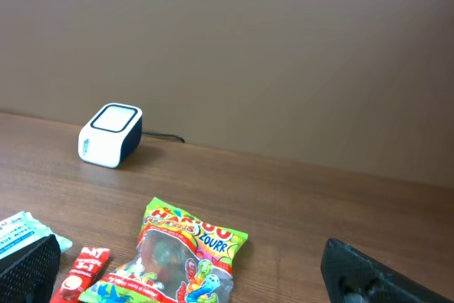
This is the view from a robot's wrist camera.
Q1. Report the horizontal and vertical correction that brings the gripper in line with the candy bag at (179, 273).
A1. Slide 1.2cm to the left and 15.6cm down.

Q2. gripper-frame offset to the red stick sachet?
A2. Estimate: 11.0cm to the left, 16.5cm down and 15.6cm forward.

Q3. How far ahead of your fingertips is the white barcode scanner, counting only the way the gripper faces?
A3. That'd be 38.8cm.

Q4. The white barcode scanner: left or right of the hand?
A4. Left, that's it.

